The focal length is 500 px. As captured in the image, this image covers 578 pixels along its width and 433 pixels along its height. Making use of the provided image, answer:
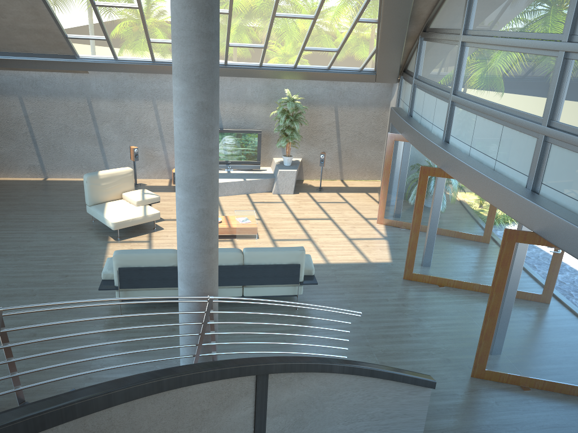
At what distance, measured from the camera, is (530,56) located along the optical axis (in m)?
5.87

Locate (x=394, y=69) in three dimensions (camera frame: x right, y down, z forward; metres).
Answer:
(2.35, -3.30, 11.19)

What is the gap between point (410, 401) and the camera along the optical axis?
455 cm

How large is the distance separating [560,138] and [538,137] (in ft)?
1.17

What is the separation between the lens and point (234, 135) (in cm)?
1233

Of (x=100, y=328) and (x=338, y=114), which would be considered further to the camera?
(x=338, y=114)

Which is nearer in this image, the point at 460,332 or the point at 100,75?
the point at 460,332

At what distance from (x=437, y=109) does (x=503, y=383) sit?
4.67 metres

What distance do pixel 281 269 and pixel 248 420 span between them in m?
3.72

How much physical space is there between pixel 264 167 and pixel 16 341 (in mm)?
7933

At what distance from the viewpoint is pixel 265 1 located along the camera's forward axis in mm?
8468

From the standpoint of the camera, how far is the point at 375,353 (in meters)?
6.48

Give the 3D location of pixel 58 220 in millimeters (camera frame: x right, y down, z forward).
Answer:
(-4599, 73, 9983)

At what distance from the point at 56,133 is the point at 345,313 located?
9466mm

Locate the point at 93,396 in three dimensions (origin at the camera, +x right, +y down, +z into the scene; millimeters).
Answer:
(-832, 765, 2129)

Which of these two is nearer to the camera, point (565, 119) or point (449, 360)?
point (565, 119)

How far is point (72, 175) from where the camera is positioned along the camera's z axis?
1248 cm

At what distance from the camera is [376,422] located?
14.6ft

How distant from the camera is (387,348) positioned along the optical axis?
6.60m

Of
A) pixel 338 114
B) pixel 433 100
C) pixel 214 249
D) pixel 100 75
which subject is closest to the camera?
pixel 214 249

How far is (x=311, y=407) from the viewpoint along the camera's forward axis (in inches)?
154

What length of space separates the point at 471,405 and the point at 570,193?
8.45ft

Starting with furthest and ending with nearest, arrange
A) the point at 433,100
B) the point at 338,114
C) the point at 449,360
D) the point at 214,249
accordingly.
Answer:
the point at 338,114 > the point at 433,100 > the point at 449,360 > the point at 214,249
